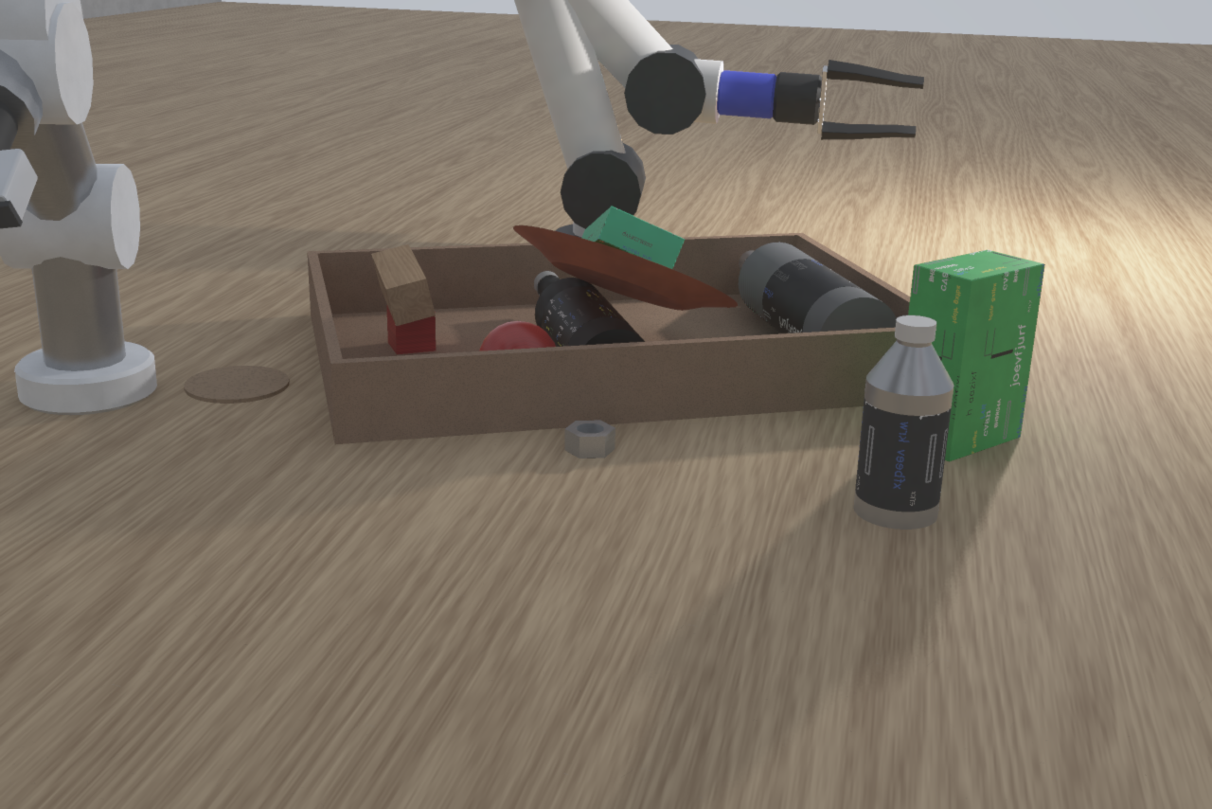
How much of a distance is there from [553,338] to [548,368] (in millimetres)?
140

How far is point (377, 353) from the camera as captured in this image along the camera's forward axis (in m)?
1.405

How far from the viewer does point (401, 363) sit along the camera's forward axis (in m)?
1.167

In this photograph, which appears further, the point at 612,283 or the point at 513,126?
the point at 513,126

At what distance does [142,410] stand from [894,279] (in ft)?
3.171

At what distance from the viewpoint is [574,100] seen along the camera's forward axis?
67.31 inches

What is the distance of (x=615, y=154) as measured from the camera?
172.5 centimetres

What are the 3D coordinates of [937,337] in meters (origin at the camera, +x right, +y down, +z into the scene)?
(0.286, -0.058, 1.156)

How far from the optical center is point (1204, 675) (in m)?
0.853

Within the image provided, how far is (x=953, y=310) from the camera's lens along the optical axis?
1.137m

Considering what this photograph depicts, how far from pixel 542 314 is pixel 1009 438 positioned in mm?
483

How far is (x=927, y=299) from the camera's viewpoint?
1.157 meters

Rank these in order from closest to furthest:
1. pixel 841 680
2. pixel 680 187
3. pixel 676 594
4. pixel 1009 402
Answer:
pixel 841 680 → pixel 676 594 → pixel 1009 402 → pixel 680 187

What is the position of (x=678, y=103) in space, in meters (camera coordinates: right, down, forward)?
(0.093, -0.385, 1.718)

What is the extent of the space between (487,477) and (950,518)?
37.7cm

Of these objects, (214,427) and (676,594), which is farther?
(214,427)

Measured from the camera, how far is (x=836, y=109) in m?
3.229
